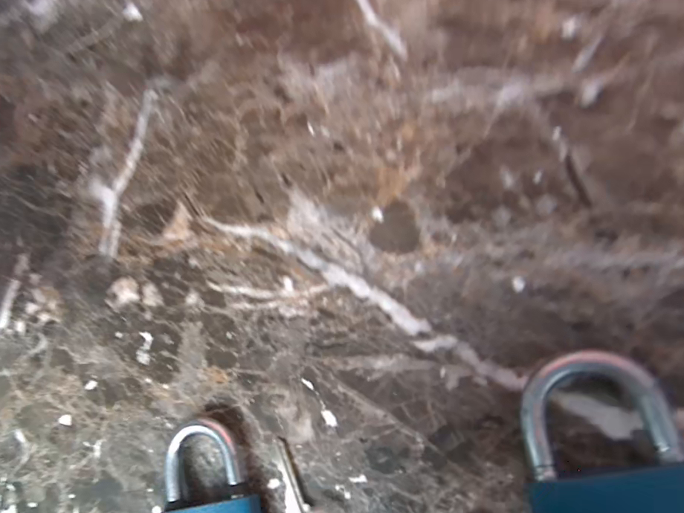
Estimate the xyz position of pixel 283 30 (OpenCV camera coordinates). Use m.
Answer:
(-0.025, -0.079, 0.204)

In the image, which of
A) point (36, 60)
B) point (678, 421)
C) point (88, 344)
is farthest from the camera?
point (36, 60)

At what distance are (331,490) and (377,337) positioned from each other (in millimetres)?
49

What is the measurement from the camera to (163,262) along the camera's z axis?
19.5 cm

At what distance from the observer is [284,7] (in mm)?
206

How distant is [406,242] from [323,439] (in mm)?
65

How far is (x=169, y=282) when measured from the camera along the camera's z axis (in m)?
0.192

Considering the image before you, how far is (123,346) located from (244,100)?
0.104m

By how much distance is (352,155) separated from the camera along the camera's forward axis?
18.4cm

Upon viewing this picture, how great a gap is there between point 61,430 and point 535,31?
0.717ft

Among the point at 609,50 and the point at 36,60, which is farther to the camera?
the point at 36,60

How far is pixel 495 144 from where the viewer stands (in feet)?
0.565

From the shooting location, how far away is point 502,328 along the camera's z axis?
0.158 meters

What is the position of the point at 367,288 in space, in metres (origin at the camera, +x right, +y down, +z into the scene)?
(0.007, 0.011, 0.171)

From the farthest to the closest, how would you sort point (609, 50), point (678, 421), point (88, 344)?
1. point (88, 344)
2. point (609, 50)
3. point (678, 421)

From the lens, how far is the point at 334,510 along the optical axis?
15.6 centimetres

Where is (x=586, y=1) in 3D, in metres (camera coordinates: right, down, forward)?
(0.065, -0.066, 0.176)

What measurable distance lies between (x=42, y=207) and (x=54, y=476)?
0.120m

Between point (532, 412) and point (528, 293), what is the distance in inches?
1.27

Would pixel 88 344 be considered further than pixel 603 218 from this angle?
Yes

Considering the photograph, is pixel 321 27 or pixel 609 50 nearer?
pixel 609 50

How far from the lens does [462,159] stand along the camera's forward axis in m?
0.174

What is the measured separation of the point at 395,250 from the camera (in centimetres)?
17.2
